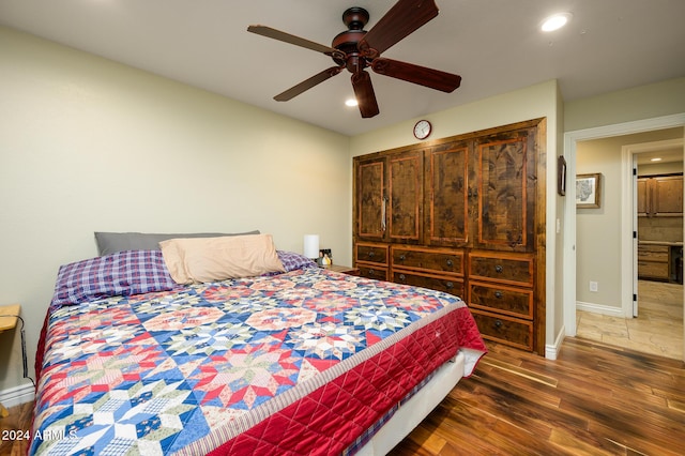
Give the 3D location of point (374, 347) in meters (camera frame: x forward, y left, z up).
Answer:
(1.20, -0.13, -0.50)

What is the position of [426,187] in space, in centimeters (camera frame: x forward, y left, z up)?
(343, -101, 48)

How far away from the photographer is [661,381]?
2195 mm

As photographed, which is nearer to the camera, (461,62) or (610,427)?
(610,427)

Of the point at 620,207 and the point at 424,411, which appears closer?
the point at 424,411

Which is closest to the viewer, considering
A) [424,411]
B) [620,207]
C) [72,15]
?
[424,411]

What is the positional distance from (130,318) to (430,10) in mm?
2018

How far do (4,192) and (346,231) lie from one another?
333 cm

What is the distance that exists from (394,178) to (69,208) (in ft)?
10.5

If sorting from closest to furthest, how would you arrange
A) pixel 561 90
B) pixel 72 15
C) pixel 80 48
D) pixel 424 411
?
pixel 424 411 → pixel 72 15 → pixel 80 48 → pixel 561 90

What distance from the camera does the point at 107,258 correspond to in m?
1.94

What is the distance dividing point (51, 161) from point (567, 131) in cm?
462

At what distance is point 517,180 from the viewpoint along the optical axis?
2.75 metres

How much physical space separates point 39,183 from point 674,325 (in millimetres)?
6316

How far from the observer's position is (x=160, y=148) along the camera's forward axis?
2.54 m

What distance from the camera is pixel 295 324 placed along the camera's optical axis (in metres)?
1.32

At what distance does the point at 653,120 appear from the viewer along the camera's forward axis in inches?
102

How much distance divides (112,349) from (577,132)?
407 cm

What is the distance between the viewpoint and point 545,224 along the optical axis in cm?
261

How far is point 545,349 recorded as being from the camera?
8.48ft

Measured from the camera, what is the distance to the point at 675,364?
2.45m

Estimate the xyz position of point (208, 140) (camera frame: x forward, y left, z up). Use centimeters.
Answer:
(284, 134, 87)

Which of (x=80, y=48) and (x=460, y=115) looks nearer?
(x=80, y=48)
